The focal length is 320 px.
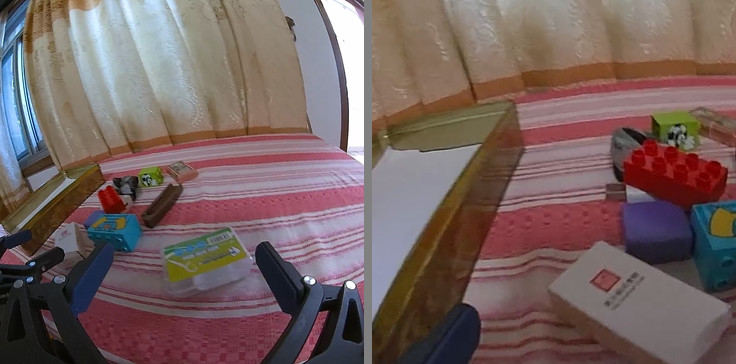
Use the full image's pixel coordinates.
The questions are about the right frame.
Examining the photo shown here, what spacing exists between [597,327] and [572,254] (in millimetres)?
69

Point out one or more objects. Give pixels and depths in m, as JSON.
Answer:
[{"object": "red brick", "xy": [675, 172], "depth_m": 0.182}, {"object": "white box", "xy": [639, 310], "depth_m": 0.123}, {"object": "pinkish box", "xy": [722, 125], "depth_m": 0.290}, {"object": "green cube", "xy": [675, 127], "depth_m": 0.272}, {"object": "purple block", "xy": [657, 232], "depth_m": 0.171}]

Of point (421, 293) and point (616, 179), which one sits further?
point (616, 179)

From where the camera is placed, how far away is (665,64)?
519 mm

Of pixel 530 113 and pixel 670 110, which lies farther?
pixel 530 113

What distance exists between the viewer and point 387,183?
1.059 ft

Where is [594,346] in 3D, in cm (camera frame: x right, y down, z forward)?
(1.7, 7.8, 13.6)

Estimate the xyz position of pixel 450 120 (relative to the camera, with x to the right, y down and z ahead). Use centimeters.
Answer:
(-12.2, -7.2, 35.4)

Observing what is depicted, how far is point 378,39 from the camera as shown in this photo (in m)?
0.453

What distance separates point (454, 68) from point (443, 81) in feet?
0.100

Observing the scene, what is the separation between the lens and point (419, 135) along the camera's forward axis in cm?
37.0

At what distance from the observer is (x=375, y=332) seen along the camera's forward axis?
10.5 cm

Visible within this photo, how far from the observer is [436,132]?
1.194ft

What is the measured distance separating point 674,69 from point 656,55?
43mm

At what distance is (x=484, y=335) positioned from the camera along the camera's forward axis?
0.153 metres

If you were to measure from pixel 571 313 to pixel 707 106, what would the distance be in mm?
355

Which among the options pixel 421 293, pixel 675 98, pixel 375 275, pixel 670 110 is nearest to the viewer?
pixel 421 293

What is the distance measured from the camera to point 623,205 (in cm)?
19.6
